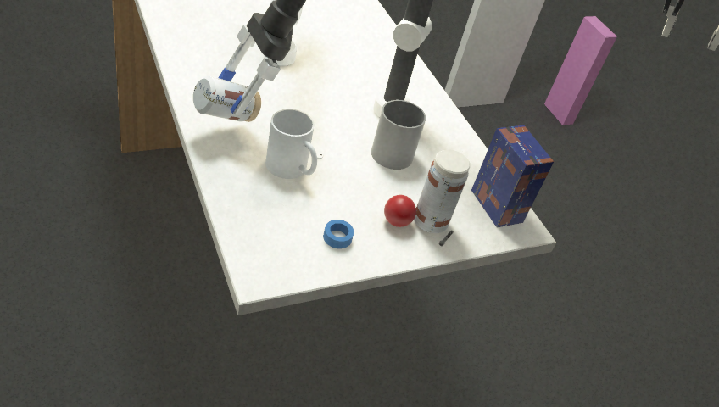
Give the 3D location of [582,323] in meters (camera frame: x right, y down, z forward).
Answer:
(0.702, 0.379, 2.223)

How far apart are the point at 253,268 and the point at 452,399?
102.0cm

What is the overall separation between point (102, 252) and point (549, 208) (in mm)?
1550

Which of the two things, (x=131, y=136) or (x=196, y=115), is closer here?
(x=196, y=115)

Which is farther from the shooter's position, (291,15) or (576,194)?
(576,194)

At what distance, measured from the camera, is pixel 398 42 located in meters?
1.34

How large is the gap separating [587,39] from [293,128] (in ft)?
6.17

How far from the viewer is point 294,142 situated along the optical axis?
4.009 ft

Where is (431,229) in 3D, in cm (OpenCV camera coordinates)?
(12.7, 4.5, 123.7)

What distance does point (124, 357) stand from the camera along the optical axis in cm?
184.1

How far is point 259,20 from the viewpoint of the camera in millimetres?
1198

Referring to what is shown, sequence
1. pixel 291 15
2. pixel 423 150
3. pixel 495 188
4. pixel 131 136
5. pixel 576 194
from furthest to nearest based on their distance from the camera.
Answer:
1. pixel 576 194
2. pixel 131 136
3. pixel 423 150
4. pixel 495 188
5. pixel 291 15

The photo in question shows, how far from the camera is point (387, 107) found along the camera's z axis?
1.34 metres

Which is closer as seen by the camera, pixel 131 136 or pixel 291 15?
pixel 291 15

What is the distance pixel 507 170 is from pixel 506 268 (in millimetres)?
1152

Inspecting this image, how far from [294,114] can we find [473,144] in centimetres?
40.3

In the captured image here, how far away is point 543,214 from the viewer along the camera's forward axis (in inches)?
100.76

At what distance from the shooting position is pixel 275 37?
1.19 meters

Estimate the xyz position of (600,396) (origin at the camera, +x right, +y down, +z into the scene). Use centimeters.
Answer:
(69.8, 55.8, 203.8)

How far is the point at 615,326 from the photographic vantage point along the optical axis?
224.3 cm

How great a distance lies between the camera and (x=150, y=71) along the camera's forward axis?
7.200 feet

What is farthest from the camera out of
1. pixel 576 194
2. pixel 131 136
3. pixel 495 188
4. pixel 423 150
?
pixel 576 194

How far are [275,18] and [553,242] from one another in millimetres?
638
